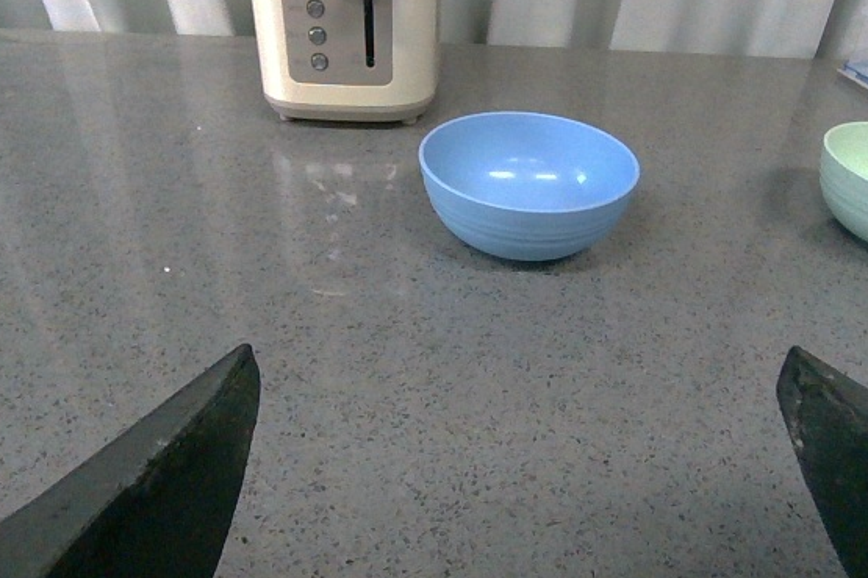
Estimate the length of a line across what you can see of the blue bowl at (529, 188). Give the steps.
True span ≈ 12.7 cm
Edges: (426, 186), (634, 186)
Span in the image = 634 - 426 = 208 px
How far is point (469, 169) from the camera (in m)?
0.435
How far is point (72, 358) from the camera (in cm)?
30.2
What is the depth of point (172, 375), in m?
0.295
